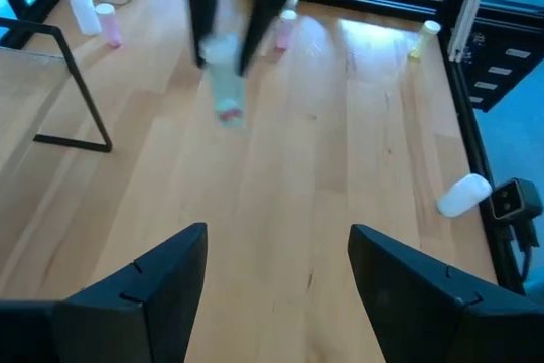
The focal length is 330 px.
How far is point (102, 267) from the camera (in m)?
0.361
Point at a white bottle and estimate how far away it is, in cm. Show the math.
Location: (470, 191)
Edges: (441, 211), (486, 179)
Size in the image = √((486 - 441)² + (211 - 179)²) = 55 px
Real size ≈ 6.6 cm
Distance = focal length × real size / size in the image = 330 × 6.6 / 55 = 39.6 cm
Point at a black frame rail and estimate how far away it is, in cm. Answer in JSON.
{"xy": [34, 28], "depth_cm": 28.1}
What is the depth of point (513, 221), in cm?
40.9
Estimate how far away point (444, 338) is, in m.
0.061
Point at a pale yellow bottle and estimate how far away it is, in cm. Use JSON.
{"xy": [430, 29], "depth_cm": 55.8}
